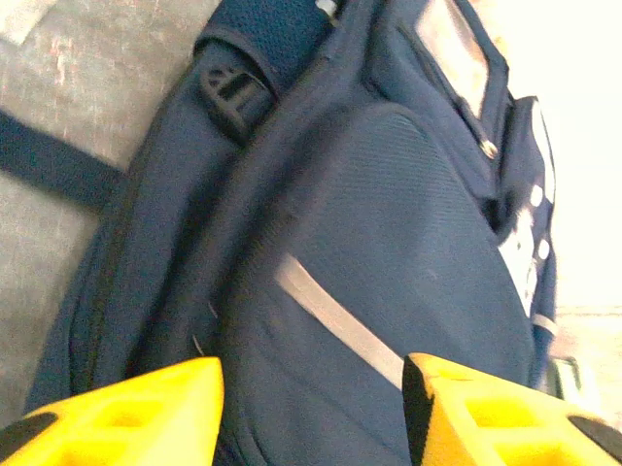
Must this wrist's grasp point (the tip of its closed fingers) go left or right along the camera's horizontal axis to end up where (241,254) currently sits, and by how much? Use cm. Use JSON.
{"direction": "left", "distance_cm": 2.5}

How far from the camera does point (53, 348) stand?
0.134 meters

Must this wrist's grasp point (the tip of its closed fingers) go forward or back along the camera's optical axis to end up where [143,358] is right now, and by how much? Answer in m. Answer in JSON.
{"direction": "forward", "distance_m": 0.042}

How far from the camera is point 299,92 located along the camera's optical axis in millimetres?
172

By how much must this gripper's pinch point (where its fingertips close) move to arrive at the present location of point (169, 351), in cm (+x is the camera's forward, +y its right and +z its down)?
(3.8, -4.8, 0.6)

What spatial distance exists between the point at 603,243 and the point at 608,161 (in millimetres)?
191

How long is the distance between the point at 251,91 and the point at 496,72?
0.202 m

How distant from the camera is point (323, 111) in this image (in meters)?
0.176

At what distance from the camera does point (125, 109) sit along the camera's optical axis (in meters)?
0.195

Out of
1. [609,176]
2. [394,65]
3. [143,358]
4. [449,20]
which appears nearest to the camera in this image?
[143,358]

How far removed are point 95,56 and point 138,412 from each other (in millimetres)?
184

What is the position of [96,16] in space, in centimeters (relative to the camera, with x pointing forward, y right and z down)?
(19.2, -10.6, -11.0)

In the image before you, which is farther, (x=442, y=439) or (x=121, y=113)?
(x=121, y=113)

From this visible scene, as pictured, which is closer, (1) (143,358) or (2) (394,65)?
(1) (143,358)

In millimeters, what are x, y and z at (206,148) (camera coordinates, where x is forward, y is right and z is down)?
(166, -43, -37)

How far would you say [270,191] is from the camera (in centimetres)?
15.4

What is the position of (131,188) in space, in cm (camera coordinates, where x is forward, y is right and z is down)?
(15.0, -6.9, -1.8)

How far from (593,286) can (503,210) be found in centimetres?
48.0

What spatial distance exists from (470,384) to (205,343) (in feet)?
0.299

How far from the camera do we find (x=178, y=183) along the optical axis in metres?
0.155

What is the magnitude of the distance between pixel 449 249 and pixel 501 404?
5.36 inches

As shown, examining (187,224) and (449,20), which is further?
(449,20)

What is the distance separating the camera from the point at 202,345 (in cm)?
13.4

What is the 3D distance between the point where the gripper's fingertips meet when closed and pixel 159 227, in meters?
0.088

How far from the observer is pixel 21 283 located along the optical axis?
0.157m

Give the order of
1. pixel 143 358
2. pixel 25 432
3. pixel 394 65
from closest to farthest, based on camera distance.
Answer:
pixel 25 432
pixel 143 358
pixel 394 65

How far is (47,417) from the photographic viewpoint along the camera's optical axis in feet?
0.213
